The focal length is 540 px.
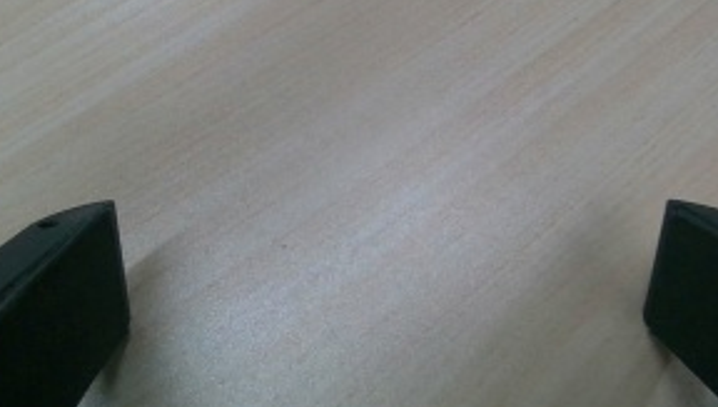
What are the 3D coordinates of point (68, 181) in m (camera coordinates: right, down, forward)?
(-0.062, -0.005, 0.112)

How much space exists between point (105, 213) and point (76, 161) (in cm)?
4.4

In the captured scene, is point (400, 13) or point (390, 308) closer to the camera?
point (390, 308)

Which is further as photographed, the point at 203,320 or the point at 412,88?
the point at 412,88

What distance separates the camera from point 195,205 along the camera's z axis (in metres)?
0.11

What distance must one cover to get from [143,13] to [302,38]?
41 millimetres

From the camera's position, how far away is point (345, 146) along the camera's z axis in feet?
0.39

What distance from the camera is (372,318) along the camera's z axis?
10.3 centimetres

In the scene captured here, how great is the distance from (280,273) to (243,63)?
0.171ft

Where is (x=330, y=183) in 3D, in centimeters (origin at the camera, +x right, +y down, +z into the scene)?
(-0.6, -0.4, 11.4)

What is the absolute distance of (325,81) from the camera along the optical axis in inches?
4.90

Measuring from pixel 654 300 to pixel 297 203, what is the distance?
67 mm

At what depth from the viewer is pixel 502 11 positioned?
0.14 m

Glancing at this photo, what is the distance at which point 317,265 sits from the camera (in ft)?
0.35

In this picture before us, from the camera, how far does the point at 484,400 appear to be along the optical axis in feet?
0.32

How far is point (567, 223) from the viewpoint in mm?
113

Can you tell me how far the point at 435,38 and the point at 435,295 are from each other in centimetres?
6.3

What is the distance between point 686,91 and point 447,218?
0.07m

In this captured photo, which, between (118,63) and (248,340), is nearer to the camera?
(248,340)

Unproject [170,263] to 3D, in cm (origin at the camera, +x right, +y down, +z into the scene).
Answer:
(-3.7, 1.2, 10.5)

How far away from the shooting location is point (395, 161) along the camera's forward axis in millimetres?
117
